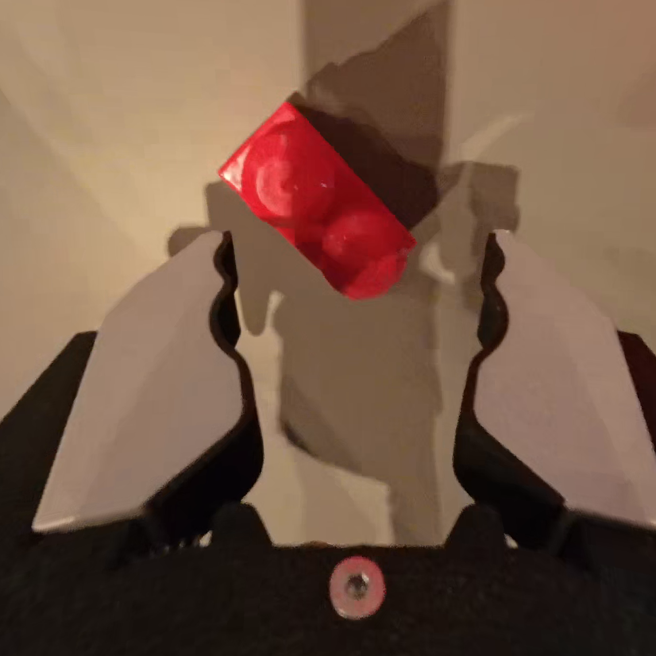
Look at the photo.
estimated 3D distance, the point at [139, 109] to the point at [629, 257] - 199mm
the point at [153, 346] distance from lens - 89mm
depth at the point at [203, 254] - 112mm
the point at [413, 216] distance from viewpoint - 170mm
